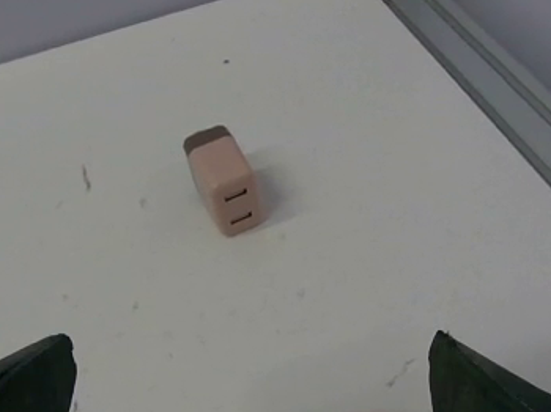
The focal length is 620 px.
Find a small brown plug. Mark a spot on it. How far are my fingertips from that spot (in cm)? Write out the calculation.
Where the fingertips would meet: at (246, 353), depth ≈ 14.9 cm
Small brown plug: at (222, 173), depth ≈ 31.6 cm
Ahead = object depth − fingertip depth = 31.6 − 14.9 = 16.7 cm
Right of the fingertips ≈ -1.8 cm
Down from the fingertips ≈ -7.1 cm
Total distance = √(ahead² + right² + down²) = √(16.7² + (-1.8)² + (-7.1)²) = 18.2 cm
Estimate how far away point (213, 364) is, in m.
0.291
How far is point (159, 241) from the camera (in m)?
0.344
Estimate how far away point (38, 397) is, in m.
0.128
